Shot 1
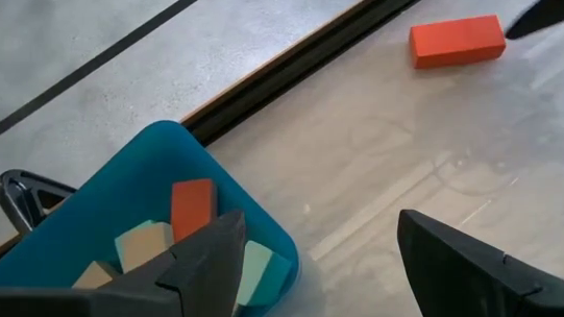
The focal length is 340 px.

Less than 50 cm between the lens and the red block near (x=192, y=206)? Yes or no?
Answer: yes
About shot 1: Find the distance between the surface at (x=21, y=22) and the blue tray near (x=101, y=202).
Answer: About 206.4 cm, straight-line.
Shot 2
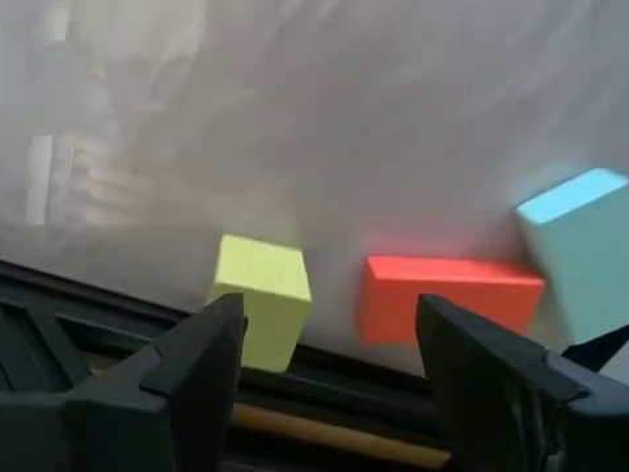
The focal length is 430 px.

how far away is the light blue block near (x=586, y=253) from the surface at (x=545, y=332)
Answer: Straight line: 3.8 cm.
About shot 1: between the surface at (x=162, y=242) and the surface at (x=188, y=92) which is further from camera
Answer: The surface at (x=188, y=92) is farther.
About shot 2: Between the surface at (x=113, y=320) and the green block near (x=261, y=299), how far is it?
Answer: Straight line: 5.8 cm.
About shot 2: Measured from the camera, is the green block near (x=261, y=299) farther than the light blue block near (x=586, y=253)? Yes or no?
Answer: no
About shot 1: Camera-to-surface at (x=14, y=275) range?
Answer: The depth is 19.4 cm.
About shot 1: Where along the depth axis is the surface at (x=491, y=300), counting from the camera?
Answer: Around 6.2 cm.
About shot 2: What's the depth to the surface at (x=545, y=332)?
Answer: Depth: 17.4 cm.
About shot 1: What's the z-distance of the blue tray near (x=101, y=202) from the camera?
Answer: Somewhere near 20.8 cm.
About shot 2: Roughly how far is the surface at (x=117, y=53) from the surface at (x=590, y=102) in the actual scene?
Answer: Estimated: 15.1 cm.
